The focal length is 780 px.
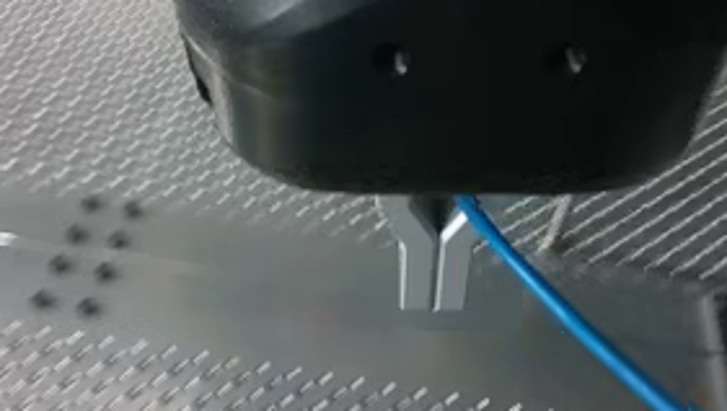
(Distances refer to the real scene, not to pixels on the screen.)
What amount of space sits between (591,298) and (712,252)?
0.113 metres

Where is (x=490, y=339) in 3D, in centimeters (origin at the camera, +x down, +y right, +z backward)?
(9.0, 8.5, -51.9)

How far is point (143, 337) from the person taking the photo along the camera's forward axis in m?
0.501

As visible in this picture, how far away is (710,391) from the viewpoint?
19.82 inches

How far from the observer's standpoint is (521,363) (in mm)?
508

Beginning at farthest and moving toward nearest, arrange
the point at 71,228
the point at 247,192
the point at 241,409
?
the point at 247,192 > the point at 71,228 > the point at 241,409

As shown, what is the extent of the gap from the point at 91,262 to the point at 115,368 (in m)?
0.088

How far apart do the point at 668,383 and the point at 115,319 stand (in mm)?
363

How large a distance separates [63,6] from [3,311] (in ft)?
1.126

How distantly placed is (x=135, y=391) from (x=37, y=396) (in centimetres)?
5.7

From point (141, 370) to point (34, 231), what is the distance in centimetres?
14.1

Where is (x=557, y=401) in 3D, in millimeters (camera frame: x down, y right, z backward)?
(124, 123, -490)

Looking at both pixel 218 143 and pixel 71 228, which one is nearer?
pixel 71 228

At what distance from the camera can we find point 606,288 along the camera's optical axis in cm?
55.7

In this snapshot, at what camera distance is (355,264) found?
1.821 feet

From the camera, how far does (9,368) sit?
1.573 feet

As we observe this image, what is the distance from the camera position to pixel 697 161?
658mm

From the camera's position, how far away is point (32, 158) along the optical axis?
0.602 m

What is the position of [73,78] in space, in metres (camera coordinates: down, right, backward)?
(-0.105, -0.242, -0.671)

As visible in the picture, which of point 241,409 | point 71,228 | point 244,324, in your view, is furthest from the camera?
point 71,228

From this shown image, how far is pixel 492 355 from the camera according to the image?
510 millimetres

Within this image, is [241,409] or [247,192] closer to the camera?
[241,409]

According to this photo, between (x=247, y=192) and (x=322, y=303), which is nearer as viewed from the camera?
(x=322, y=303)
